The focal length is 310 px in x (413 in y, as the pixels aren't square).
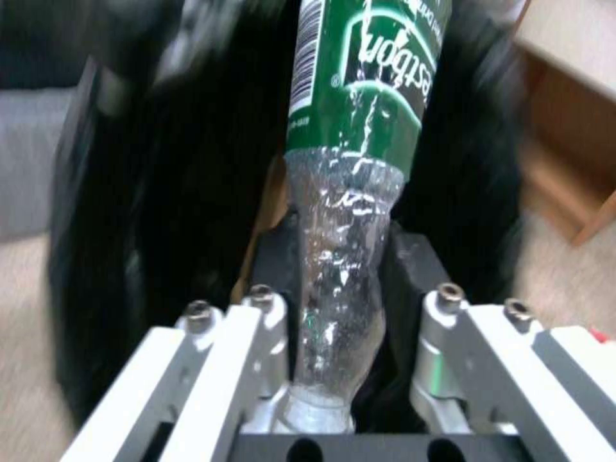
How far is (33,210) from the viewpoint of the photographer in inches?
20.25

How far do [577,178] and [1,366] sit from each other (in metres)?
1.287

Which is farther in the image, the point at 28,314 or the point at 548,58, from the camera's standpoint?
the point at 548,58

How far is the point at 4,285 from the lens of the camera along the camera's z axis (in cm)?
47.7

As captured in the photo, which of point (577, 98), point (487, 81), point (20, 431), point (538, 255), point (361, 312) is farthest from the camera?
point (577, 98)

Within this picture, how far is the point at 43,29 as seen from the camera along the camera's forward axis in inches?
16.65

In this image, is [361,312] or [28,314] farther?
[28,314]

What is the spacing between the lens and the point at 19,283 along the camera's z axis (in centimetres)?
48.3

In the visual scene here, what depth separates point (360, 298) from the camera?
0.110m

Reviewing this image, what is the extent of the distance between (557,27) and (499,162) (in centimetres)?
89.5

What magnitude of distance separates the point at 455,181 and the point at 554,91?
1192mm

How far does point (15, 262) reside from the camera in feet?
1.644

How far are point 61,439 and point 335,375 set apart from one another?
1.458 feet

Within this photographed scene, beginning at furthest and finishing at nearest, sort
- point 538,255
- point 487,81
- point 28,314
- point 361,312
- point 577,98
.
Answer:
point 577,98 → point 538,255 → point 28,314 → point 487,81 → point 361,312

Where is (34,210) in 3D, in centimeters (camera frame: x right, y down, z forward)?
(-45.7, -2.7, 51.7)

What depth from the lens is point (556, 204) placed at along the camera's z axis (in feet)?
2.858

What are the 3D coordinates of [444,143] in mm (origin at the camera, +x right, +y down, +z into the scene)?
(79, -39, 182)

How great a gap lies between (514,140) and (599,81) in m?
0.859

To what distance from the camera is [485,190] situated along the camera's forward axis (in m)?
0.176

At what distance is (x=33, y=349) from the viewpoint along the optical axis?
43.6cm

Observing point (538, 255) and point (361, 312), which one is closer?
point (361, 312)

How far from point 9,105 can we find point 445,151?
21.91 inches

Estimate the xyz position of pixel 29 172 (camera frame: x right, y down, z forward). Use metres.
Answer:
(-0.430, -0.069, 0.478)
